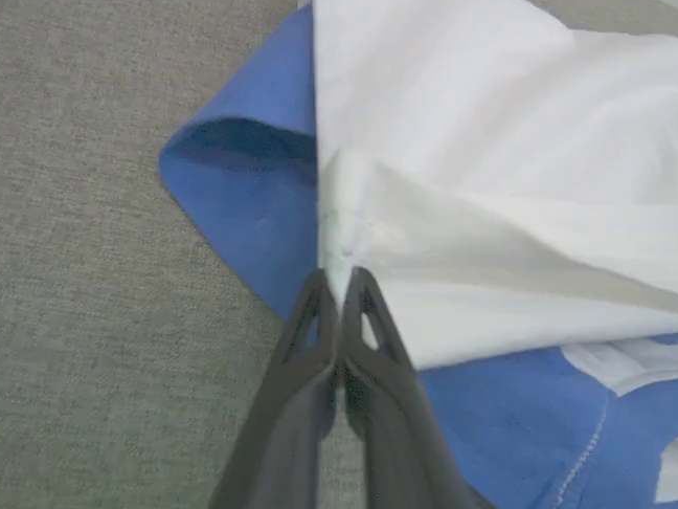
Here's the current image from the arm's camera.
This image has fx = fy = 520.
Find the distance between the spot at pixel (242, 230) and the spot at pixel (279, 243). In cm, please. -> It's about 1.3 centimeters.
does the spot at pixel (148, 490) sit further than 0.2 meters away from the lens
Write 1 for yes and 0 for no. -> 0
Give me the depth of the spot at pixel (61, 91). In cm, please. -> Depth: 15.7 centimeters.
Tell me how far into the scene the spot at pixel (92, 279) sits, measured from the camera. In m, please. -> I'd say 0.136 meters.
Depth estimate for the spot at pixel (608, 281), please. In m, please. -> Close to 0.181 meters.
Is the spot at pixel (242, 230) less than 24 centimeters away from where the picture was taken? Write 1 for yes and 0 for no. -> 1
